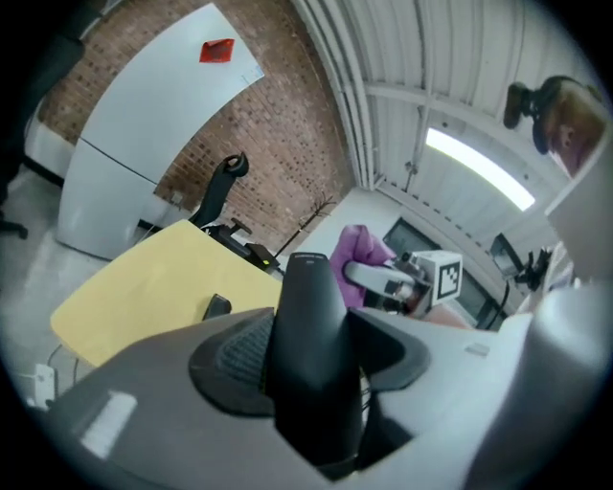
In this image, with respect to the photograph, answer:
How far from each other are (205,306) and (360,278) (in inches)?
13.98

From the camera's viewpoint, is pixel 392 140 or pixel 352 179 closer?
pixel 392 140

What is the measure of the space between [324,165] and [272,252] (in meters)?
1.723

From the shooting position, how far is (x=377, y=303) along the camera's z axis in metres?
0.226

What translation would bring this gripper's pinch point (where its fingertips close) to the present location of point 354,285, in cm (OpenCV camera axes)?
(5.5, 0.8, 7.6)

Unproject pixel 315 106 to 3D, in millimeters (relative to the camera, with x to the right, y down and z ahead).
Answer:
(80, -1561, 1319)

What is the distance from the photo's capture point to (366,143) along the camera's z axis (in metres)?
1.681

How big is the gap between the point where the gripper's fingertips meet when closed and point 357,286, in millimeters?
97

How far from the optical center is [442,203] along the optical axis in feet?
6.040

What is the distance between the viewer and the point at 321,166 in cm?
201.5

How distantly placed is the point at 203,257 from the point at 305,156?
176.8 cm

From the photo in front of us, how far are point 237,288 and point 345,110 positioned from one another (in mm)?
2152

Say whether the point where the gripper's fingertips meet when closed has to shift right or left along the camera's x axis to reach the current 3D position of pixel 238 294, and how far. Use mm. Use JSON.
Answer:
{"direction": "left", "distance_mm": 242}

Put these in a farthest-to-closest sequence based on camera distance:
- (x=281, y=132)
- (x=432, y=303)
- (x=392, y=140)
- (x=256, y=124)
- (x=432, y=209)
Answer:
(x=432, y=209)
(x=392, y=140)
(x=281, y=132)
(x=256, y=124)
(x=432, y=303)

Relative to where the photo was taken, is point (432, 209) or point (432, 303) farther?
point (432, 209)

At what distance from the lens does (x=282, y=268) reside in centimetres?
291.9

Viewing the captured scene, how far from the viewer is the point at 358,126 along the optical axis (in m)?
1.528

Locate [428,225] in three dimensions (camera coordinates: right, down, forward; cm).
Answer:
(212.6, -27.4, 212.9)

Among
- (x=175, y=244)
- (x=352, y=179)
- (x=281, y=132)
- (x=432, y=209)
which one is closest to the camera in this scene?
(x=175, y=244)

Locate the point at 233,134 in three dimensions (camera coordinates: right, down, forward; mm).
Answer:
(-683, -967, 1048)

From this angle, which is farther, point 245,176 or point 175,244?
point 245,176

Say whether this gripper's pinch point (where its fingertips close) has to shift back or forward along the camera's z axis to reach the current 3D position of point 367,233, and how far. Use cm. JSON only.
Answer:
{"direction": "forward", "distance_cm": 8.2}

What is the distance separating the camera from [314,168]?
1972 mm

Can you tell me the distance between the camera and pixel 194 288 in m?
0.307

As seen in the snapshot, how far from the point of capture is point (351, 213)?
9.278 ft

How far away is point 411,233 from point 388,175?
1223 mm

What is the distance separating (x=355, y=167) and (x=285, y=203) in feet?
4.765
